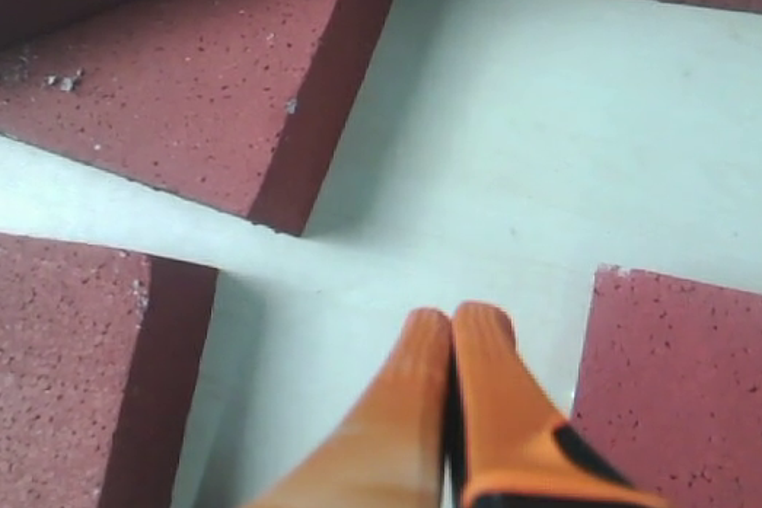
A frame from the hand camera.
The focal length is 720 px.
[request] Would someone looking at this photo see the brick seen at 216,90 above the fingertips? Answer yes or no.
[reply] yes
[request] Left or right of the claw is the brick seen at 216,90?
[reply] left
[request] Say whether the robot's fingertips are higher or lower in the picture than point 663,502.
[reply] higher
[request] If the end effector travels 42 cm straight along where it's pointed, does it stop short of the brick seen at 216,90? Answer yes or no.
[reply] no
